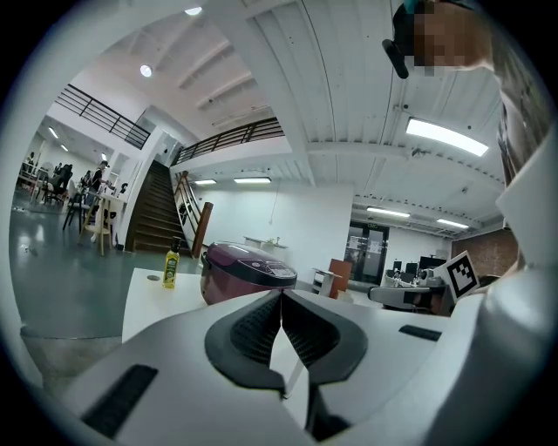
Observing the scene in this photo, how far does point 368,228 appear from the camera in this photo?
472.9 cm

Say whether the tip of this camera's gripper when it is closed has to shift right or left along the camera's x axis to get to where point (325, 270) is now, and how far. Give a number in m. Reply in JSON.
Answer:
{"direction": "right", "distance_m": 1.045}

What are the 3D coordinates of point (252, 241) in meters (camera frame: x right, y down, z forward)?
(-0.617, 0.394, 3.058)

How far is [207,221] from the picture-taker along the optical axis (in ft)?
9.10

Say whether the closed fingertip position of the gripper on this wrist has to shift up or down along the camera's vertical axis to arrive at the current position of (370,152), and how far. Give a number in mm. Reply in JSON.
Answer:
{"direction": "up", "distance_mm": 1178}

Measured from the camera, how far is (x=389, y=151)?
1.54 metres

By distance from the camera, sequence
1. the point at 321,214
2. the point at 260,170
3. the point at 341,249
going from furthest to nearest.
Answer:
the point at 260,170
the point at 321,214
the point at 341,249

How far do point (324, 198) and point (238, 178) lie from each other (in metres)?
2.41

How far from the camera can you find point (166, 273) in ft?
1.34

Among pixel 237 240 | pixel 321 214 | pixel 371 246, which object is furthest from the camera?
pixel 371 246

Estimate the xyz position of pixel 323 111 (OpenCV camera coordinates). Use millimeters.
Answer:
(623, -1563, 1438)

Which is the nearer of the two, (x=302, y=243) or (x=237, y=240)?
(x=302, y=243)

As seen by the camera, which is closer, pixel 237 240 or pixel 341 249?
pixel 341 249

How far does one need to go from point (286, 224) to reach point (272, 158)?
1.63 meters

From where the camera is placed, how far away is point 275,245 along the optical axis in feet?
9.45

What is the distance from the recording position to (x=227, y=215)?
13.855 feet

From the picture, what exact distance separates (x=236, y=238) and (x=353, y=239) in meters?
4.39

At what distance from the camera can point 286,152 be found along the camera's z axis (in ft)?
7.27

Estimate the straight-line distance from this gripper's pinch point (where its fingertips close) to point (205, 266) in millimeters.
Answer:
391

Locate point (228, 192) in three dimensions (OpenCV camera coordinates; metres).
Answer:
(-1.761, -1.172, 4.442)

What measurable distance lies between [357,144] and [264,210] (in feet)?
8.93

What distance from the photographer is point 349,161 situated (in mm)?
2278

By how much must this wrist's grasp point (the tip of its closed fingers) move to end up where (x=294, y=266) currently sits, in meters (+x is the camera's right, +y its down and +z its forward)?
(0.365, 0.952, 2.952)

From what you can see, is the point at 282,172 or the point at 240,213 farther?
the point at 240,213

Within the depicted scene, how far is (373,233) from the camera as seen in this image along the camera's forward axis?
181.89 inches

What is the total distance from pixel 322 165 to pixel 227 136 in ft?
9.87

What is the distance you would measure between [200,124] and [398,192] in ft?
29.24
